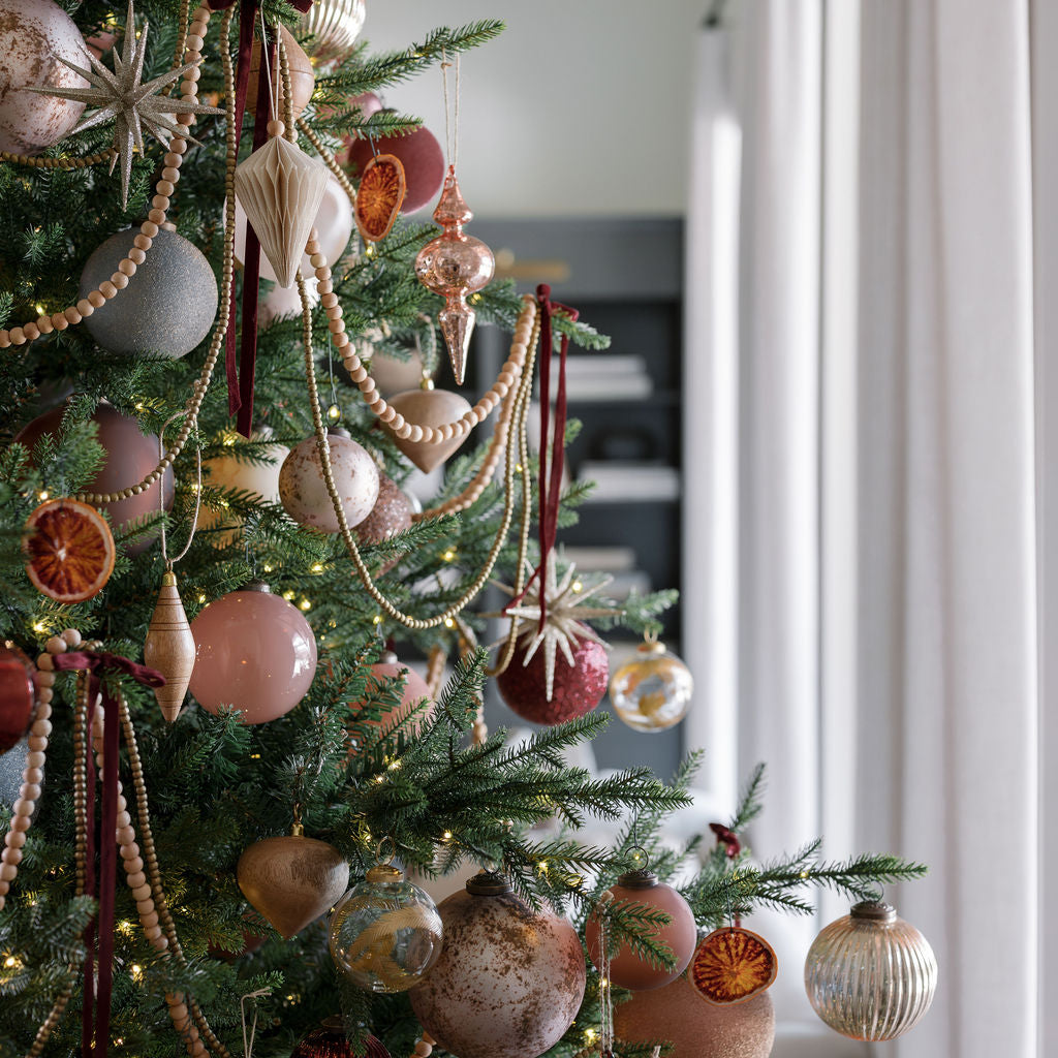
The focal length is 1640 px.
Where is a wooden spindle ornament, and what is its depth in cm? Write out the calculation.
Location: (170, 648)
Edge pixels: (167, 570), (172, 721)
Size in the image = sqrt((172 - 167)^2 + (721 - 570)^2) = 151 px
Real size ≈ 8.4 cm
Distance from the camera = focal length * real size / size in the image = 1640 * 8.4 / 151 = 91.2 cm
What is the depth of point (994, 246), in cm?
128.1
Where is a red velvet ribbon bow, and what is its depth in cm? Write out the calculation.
Location: (559, 444)
Edge pixels: (539, 628), (549, 289)
Size in the image = sqrt((549 - 539)^2 + (628 - 289)^2) = 339 px
Real size ≈ 24.1 cm
Distance from the camera = focal length * real size / size in the image = 1640 * 24.1 / 339 = 116.6 cm
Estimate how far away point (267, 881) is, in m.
0.966
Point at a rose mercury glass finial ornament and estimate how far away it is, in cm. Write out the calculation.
Location: (455, 272)
Edge pixels: (450, 166), (459, 384)
Size in the image = sqrt((459 - 450)^2 + (384 - 166)^2) = 218 px
Real size ≈ 14.2 cm
Distance from the camera = focal length * real size / size in the image = 1640 * 14.2 / 218 = 106.8 cm
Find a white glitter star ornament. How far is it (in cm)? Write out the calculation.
Location: (557, 617)
Edge pixels: (547, 699), (571, 563)
Size in the image = sqrt((571 - 547)^2 + (699 - 563)^2) = 138 px
Real size ≈ 10.0 cm
Distance from the camera = focal length * real size / size in the image = 1640 * 10.0 / 138 = 118.8 cm
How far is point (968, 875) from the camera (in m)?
1.280
